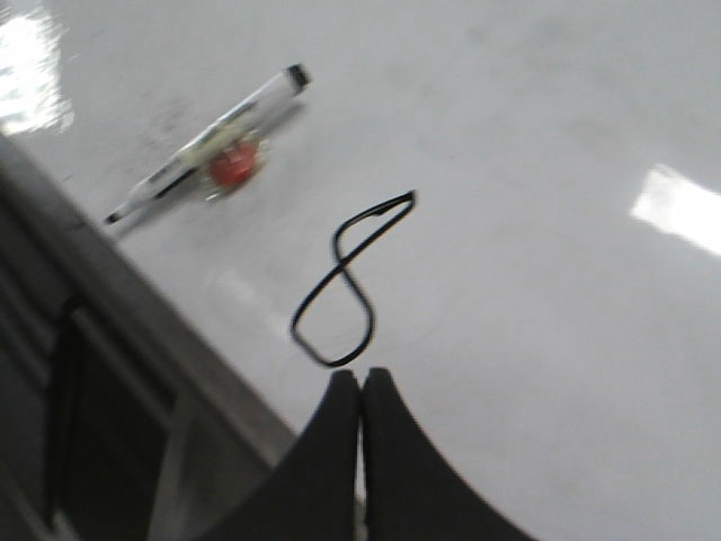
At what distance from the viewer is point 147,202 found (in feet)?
1.083

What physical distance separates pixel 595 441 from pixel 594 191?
0.361ft

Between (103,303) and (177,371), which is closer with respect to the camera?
(177,371)

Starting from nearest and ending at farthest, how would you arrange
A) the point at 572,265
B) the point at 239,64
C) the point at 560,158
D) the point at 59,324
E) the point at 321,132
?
the point at 572,265, the point at 560,158, the point at 321,132, the point at 239,64, the point at 59,324

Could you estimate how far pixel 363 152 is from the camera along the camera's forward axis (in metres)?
0.303

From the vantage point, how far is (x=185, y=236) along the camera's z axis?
0.320 m

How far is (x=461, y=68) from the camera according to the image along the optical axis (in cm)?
30.3

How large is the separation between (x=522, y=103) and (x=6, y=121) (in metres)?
0.372

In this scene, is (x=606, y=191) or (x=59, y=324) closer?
(x=606, y=191)

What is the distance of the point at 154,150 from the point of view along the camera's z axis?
0.354 meters

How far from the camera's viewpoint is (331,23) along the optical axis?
34.7cm

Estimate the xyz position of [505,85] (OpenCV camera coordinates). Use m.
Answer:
(0.073, -0.091, 0.290)

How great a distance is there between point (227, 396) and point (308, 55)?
0.209 metres

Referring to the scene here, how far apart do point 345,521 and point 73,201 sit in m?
0.351

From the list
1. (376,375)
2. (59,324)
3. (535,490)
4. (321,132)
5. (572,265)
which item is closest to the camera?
(376,375)

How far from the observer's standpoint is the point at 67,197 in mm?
361

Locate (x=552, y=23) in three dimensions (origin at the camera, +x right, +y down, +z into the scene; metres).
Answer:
(0.099, -0.125, 0.295)

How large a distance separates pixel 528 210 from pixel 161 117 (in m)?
0.244

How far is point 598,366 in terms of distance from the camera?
8.89 inches

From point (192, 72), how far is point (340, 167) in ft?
0.468

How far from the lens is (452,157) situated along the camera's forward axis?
284mm

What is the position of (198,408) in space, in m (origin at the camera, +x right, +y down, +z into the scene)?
(-0.081, 0.073, 0.272)

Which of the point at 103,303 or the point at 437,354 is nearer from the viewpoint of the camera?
the point at 437,354
